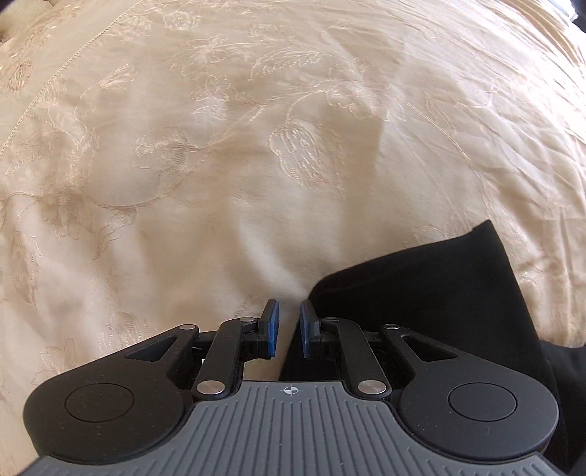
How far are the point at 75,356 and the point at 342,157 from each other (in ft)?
0.776

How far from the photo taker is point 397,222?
165mm

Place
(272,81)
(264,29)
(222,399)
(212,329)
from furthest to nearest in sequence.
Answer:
(264,29), (272,81), (212,329), (222,399)

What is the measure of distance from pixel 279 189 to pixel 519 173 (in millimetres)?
218

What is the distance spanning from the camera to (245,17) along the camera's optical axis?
24.3cm

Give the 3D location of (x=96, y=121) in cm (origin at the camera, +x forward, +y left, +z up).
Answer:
(17.8, 17.3, 11.0)

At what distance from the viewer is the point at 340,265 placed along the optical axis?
16.1cm

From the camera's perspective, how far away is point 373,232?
0.164 metres

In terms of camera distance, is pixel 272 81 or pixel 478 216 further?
pixel 272 81

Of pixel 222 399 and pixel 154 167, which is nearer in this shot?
pixel 222 399

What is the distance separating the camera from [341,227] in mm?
166

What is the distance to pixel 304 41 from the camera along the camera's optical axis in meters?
0.222

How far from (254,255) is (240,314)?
0.120 feet

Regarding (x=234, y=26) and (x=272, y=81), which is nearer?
(x=272, y=81)

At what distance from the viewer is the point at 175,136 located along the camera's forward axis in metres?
0.183

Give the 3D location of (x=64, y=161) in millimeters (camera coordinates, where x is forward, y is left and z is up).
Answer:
(164, 193, 71)

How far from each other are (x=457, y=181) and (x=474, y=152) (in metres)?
0.042

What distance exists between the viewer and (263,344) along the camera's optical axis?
9.0 cm

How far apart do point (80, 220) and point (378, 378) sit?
0.711ft

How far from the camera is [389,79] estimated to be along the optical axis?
0.204 m

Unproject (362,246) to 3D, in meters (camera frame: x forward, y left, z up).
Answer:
(0.163, -0.043, -0.001)

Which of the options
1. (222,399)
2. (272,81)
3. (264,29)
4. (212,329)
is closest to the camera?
(222,399)

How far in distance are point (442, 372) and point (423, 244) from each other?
4.48 inches
